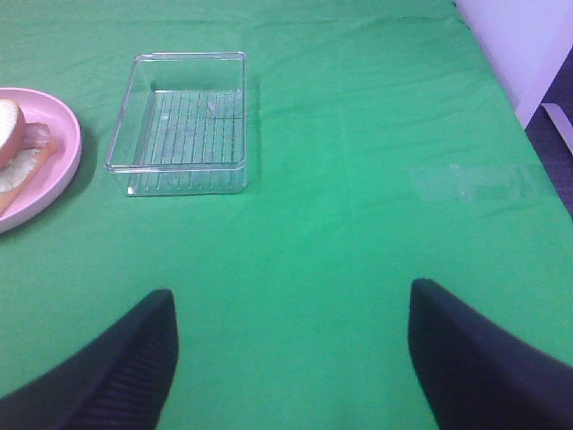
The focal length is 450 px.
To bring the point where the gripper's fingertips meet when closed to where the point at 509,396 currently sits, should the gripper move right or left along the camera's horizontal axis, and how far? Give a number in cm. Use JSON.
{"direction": "right", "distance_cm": 3.5}

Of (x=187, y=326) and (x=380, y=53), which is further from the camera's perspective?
(x=380, y=53)

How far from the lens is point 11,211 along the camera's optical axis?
425mm

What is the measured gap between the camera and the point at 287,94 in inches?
21.87

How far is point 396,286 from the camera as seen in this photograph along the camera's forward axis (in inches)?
15.39

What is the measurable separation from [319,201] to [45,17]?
50.1 centimetres

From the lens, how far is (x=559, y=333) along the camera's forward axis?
36.7 centimetres

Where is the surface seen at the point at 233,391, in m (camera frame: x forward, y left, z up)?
(0.333, 0.040, -0.142)

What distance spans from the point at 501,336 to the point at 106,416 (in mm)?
74

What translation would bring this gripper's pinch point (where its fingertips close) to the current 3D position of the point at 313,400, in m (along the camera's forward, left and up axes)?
(0.209, -0.020, -0.116)

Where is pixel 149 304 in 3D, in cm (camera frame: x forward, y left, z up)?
(10.5, 3.2, -2.5)

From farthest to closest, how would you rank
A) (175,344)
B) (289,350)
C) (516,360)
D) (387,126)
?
1. (387,126)
2. (289,350)
3. (175,344)
4. (516,360)

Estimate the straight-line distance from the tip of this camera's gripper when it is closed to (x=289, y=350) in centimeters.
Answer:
24.8

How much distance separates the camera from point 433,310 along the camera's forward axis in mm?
103

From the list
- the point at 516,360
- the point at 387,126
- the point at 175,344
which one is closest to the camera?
the point at 516,360

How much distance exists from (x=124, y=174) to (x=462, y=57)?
18.39 inches

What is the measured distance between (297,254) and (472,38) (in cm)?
44.4

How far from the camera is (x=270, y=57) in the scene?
1.980 feet

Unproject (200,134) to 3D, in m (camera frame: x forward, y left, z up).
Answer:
(0.506, 0.098, 0.073)

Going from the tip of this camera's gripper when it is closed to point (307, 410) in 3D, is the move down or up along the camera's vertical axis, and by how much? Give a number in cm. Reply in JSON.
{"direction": "down", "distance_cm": 12.1}

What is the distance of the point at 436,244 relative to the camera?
42.0 cm

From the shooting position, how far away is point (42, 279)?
38.8cm

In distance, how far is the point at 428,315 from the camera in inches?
4.16

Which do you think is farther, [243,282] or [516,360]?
[243,282]

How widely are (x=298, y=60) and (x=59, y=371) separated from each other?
56.7 cm

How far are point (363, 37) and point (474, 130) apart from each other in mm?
220
